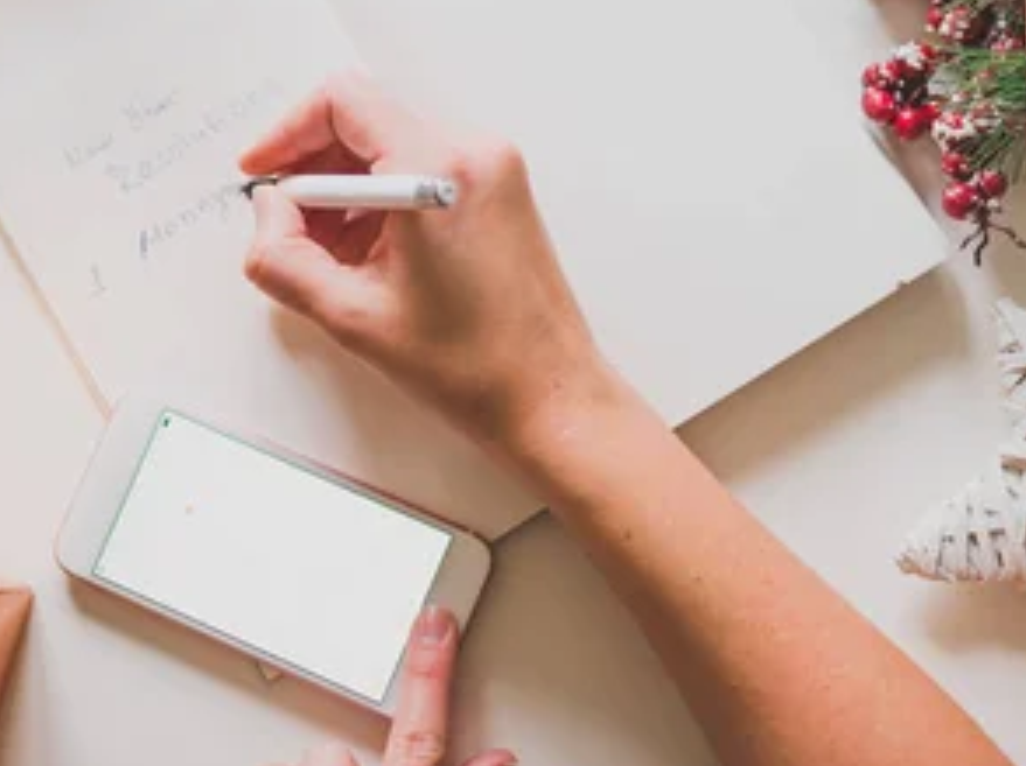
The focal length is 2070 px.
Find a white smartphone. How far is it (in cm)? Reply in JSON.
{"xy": [264, 550], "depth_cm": 61.1}
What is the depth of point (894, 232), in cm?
61.5
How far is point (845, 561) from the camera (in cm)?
61.4
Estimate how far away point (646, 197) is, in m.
0.622
